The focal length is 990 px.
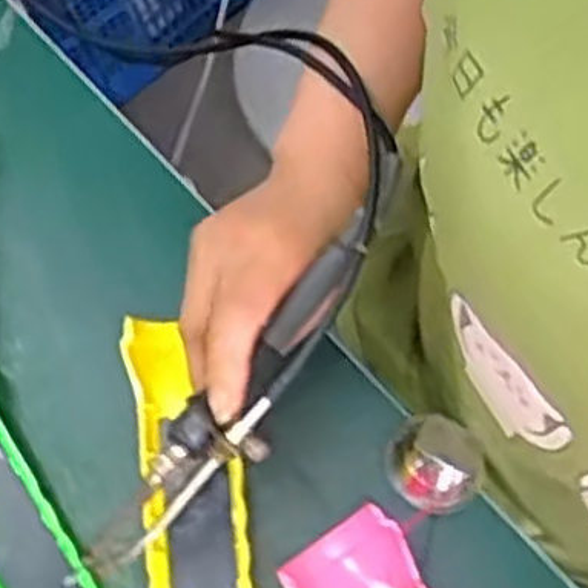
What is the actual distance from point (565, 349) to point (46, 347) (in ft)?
0.867

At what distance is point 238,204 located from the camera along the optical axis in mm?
431

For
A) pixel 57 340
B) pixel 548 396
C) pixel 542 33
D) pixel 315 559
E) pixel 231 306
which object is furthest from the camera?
pixel 57 340

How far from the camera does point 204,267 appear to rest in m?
0.422

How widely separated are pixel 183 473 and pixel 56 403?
0.101 metres

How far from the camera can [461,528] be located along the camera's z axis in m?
0.419

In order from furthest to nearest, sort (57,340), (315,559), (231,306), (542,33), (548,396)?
(57,340) → (315,559) → (231,306) → (548,396) → (542,33)

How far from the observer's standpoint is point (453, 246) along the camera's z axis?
1.069 feet

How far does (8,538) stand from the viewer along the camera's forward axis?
43.2cm

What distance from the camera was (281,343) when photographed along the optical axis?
1.304 ft

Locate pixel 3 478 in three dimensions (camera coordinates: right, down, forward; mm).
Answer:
(-130, 83, 441)

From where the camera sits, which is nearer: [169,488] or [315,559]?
[169,488]

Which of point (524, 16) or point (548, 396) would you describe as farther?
point (548, 396)

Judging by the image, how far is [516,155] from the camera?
0.950ft

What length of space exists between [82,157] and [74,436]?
149mm

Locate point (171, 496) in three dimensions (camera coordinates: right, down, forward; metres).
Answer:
(-0.048, 0.079, 0.381)

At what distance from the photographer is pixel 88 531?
0.430 meters

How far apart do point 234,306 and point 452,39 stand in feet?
0.439

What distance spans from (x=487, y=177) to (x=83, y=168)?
26.9cm

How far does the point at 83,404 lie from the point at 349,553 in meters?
0.139

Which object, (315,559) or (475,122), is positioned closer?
(475,122)

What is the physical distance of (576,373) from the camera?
0.295 metres

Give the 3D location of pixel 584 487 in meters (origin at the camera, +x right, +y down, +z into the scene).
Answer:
(0.093, 0.062, 0.318)
